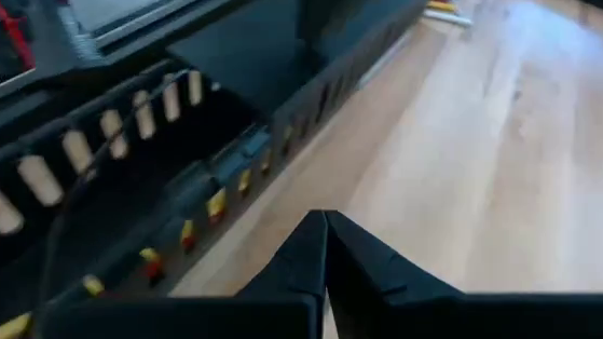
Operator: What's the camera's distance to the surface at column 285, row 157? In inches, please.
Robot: 6.3 inches
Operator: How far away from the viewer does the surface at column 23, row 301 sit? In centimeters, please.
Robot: 11.6 centimeters
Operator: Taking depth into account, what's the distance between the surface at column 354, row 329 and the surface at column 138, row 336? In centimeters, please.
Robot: 5.1 centimeters
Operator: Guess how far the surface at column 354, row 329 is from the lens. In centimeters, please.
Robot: 7.4 centimeters
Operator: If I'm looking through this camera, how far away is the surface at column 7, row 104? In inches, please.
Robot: 5.3 inches
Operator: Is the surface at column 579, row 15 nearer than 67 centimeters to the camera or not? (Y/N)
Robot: Y
